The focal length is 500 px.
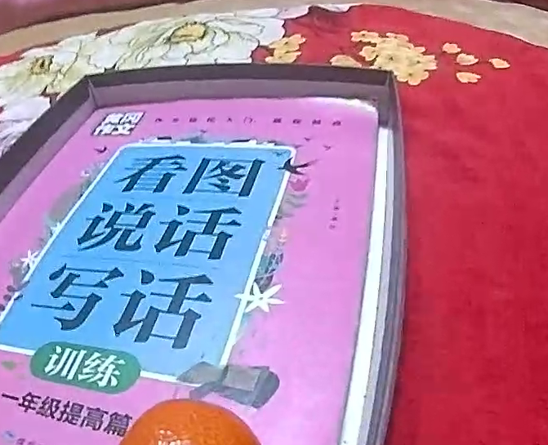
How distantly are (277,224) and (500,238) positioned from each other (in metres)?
0.112

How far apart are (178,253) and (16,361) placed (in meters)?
0.091

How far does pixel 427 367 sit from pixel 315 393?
0.045 metres

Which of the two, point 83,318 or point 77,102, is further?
point 77,102

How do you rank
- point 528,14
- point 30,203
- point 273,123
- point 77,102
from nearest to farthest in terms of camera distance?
point 30,203 → point 273,123 → point 77,102 → point 528,14

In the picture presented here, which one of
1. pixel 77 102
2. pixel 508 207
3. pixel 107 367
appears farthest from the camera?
pixel 77 102

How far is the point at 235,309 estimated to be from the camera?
0.208 meters

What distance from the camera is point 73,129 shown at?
1.144 ft

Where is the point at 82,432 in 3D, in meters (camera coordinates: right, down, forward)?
(-0.071, 0.077, 0.165)

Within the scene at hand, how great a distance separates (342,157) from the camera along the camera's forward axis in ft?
0.961

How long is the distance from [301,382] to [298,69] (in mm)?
228

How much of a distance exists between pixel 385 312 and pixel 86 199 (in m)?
0.184

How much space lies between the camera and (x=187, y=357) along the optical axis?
0.191 meters

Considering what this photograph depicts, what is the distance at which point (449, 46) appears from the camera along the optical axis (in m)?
0.399

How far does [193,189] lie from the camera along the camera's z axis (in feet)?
0.913

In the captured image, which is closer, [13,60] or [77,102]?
[77,102]

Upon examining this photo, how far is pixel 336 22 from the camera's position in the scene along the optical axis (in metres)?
0.437

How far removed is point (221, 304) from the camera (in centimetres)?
21.1

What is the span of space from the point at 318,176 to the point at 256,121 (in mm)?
77

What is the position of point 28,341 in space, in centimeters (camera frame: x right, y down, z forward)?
(-11.0, 5.0, 20.2)

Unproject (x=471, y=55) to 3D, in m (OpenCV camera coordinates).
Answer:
(0.166, -0.148, 0.384)

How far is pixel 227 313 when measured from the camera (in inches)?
8.15

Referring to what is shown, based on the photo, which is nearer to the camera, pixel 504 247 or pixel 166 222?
pixel 504 247
